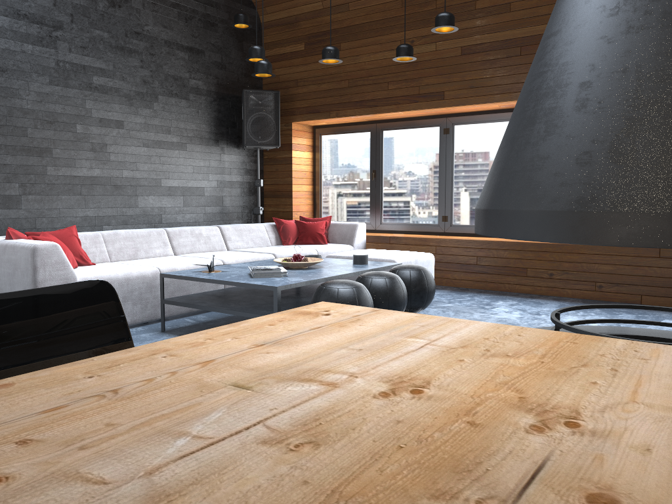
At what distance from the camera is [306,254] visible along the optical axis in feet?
19.8

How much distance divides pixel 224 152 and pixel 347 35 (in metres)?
2.06

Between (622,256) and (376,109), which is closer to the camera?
(622,256)

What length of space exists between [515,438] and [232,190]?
7066 mm

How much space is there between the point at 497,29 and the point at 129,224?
434 centimetres

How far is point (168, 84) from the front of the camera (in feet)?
21.5

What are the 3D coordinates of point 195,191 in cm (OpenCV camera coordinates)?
(-167, -70, 694)

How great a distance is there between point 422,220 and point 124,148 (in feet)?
11.5

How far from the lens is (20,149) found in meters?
5.24

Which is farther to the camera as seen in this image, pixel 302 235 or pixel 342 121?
pixel 342 121

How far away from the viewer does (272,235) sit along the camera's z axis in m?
6.64

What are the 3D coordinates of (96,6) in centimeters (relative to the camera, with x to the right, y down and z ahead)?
(-238, -242, 577)

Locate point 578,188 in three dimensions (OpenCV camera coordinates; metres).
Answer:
(0.65, -0.17, 1.55)

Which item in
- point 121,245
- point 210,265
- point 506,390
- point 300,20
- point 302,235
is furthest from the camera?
point 300,20

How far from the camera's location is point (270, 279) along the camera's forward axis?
3.88 metres

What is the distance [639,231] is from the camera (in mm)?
1444

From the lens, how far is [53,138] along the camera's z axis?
5484mm

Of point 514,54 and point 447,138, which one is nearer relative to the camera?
point 514,54

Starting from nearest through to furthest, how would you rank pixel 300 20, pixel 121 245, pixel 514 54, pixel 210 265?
1. pixel 210 265
2. pixel 121 245
3. pixel 514 54
4. pixel 300 20

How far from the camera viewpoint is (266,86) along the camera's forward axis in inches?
306

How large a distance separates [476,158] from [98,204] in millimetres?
4134

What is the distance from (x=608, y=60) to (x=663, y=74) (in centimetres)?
15

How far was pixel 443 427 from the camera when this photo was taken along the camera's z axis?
2.07 feet
